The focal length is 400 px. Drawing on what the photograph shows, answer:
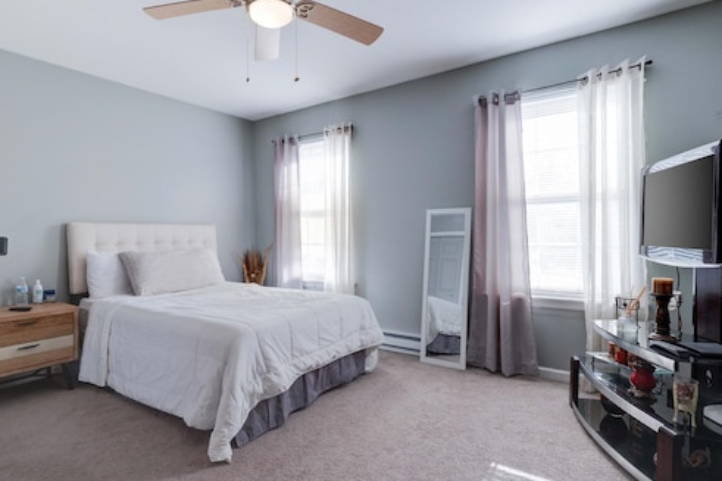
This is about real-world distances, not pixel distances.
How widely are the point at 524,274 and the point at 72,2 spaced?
3.72m

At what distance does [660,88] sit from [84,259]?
4560 mm

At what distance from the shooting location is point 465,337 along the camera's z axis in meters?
3.51

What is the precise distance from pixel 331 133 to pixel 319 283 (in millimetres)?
1687

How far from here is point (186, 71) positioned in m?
3.38

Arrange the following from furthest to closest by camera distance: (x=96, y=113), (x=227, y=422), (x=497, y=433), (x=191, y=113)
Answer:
(x=191, y=113), (x=96, y=113), (x=497, y=433), (x=227, y=422)

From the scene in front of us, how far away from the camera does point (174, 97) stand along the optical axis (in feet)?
13.2

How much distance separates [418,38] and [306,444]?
290 cm

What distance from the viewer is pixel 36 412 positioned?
239cm

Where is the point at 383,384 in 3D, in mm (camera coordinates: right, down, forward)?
(153, 1100, 3060)

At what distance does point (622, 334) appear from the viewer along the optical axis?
237 cm

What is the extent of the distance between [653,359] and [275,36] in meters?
2.62

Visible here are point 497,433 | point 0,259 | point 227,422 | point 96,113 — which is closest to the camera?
point 227,422

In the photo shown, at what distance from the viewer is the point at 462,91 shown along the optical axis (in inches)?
144

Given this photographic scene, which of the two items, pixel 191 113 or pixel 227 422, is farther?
pixel 191 113

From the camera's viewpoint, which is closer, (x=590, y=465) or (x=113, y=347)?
(x=590, y=465)

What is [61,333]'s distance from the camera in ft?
8.79

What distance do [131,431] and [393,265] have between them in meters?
2.65

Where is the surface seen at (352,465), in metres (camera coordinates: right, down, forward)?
(-0.05, 1.12, 1.97)

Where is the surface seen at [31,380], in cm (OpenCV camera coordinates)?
(-260, 110, 289)

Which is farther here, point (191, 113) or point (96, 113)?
point (191, 113)

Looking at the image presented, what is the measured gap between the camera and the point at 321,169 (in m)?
4.50

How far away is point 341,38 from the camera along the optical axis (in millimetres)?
2976
